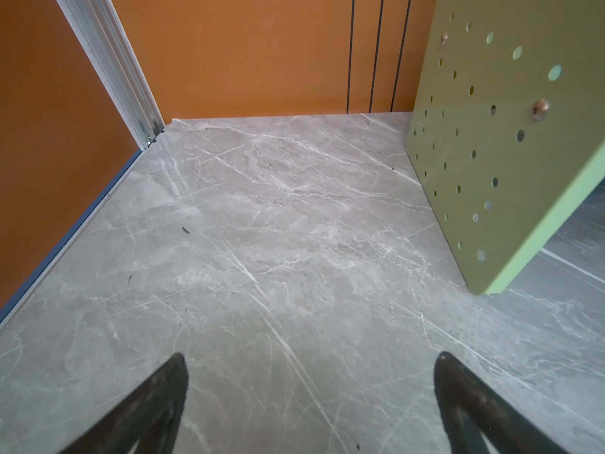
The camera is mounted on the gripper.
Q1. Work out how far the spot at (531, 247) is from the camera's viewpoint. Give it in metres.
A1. That's 0.137 m.

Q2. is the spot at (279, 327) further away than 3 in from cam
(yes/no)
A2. Yes.

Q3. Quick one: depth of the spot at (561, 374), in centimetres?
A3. It's roughly 15.2 cm from the lens.

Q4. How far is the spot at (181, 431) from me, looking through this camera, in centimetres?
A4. Depth: 15.2 cm.

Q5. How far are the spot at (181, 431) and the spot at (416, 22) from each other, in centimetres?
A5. Just about 47.2 cm.

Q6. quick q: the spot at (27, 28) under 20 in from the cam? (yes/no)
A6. Yes.

